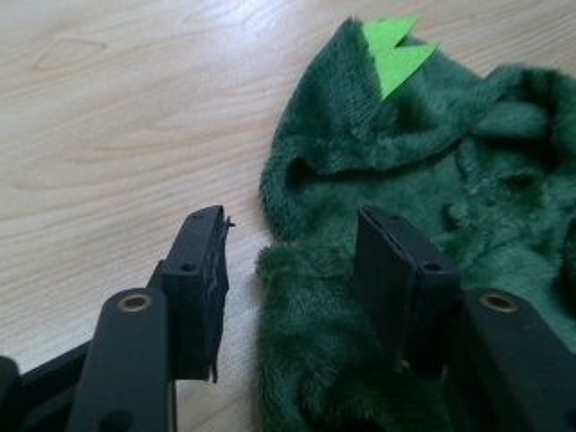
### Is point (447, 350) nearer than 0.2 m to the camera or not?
Yes.

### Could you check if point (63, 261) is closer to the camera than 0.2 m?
Yes.

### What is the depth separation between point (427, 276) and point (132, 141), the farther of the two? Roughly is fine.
Point (132, 141) is farther by 0.07 m.

